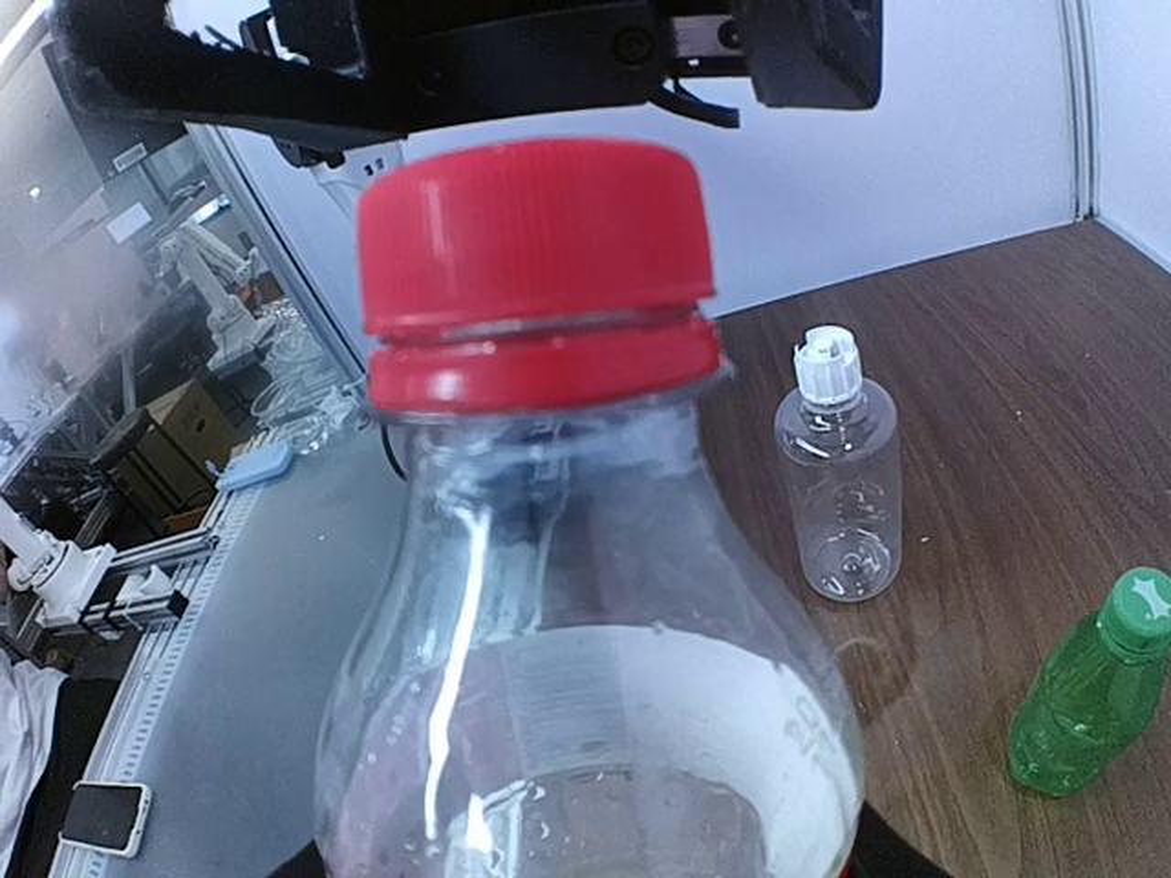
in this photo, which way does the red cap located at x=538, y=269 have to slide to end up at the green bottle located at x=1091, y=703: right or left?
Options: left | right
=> right
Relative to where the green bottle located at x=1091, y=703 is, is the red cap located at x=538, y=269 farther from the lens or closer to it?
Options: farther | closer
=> closer
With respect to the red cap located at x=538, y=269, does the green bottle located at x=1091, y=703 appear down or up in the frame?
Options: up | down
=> down
